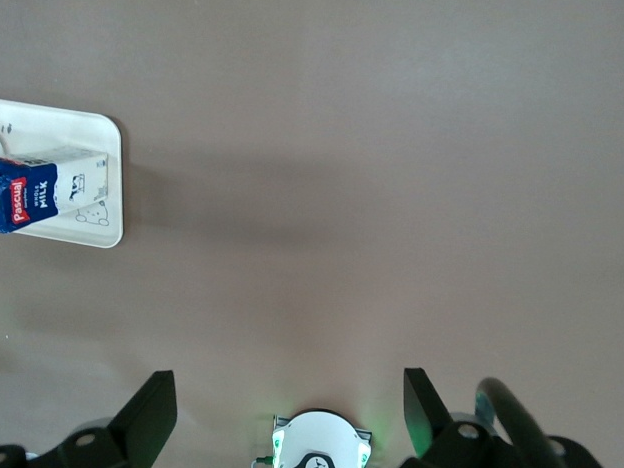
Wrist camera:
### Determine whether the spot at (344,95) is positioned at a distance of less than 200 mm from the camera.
no

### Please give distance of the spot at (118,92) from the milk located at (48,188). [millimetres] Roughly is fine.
180 mm

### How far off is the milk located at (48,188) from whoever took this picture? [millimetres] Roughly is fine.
506 mm

